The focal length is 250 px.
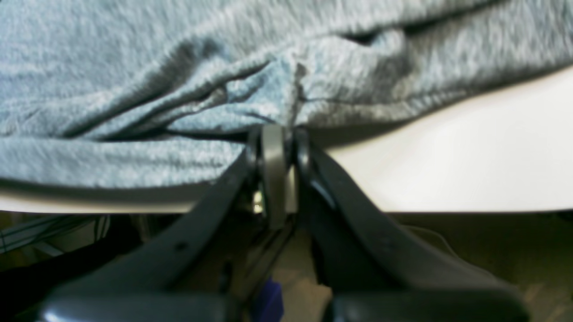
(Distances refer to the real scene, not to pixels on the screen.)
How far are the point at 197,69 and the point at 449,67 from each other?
0.128 m

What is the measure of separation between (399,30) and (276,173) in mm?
87

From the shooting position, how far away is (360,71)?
0.111 meters

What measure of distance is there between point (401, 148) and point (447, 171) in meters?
0.025

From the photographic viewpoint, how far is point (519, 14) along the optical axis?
10.2 cm

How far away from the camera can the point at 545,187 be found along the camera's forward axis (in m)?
0.113

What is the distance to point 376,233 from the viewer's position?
61 millimetres

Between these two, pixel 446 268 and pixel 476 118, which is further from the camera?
pixel 476 118

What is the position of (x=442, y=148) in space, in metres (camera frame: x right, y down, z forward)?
(0.077, -0.007, 0.123)

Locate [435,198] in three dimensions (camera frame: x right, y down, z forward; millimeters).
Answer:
(76, 19, 127)

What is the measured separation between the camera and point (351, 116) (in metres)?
0.119

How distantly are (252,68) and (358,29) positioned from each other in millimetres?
55

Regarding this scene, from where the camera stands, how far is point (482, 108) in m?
0.116

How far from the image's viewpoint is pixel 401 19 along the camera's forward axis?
0.110m

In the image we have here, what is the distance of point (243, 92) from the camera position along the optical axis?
0.425 feet

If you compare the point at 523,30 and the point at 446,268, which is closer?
the point at 446,268
